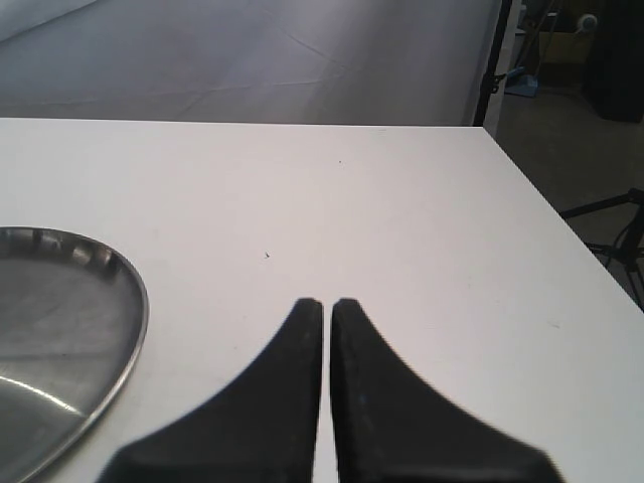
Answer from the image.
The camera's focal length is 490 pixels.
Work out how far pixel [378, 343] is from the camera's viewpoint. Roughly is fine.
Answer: 9 cm
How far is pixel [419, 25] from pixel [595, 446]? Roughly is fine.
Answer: 76 cm
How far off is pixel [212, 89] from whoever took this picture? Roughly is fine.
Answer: 93 cm
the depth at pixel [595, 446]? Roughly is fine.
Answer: 30 cm
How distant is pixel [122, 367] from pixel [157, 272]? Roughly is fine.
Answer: 11 cm
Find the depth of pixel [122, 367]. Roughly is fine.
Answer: 32 cm
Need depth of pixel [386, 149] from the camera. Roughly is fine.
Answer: 63 cm
